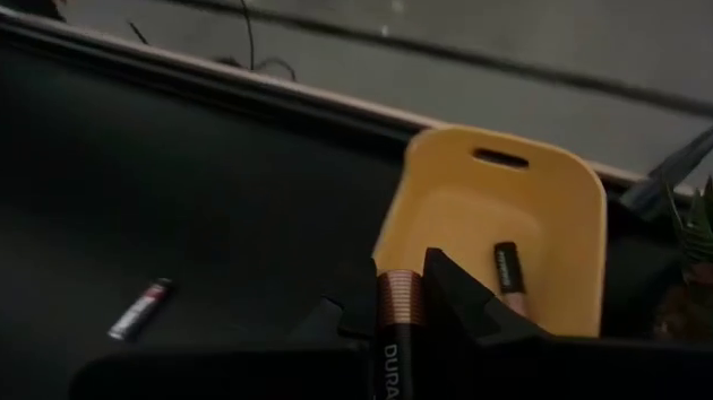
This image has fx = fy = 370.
Input: How much depth separates pixel <192, 101> from pixel <275, 19>?
Output: Around 4.4 feet
Input: Need the closer of pixel <489, 31> and pixel <518, 280> to the camera.
Output: Pixel <518, 280>
Input: How far away from the viewer does pixel <514, 54> sit?
Output: Around 4.5 feet
